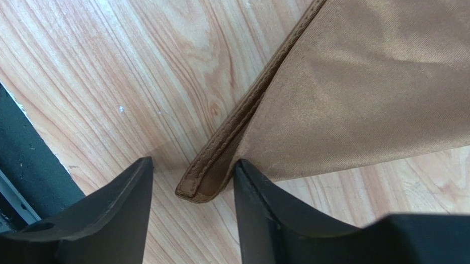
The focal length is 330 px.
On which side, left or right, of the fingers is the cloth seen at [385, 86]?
right
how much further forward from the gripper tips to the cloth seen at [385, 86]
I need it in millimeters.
about 25 mm
